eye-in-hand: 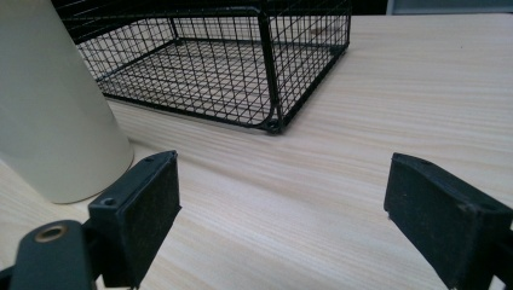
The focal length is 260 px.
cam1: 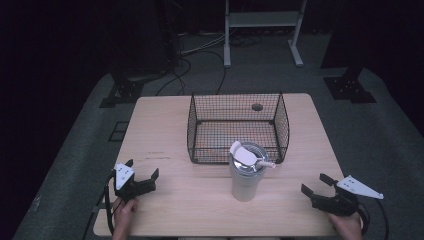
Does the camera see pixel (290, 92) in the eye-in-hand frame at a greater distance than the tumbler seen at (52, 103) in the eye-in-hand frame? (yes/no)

yes

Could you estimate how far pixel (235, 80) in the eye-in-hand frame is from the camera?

32.7 centimetres

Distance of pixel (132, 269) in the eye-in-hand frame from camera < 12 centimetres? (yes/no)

yes

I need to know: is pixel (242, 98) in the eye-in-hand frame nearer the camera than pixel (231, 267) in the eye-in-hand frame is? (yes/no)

no

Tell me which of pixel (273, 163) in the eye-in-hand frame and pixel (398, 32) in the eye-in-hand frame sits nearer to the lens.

pixel (273, 163) in the eye-in-hand frame

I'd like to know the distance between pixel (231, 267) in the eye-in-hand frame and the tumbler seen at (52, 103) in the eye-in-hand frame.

15.1 centimetres

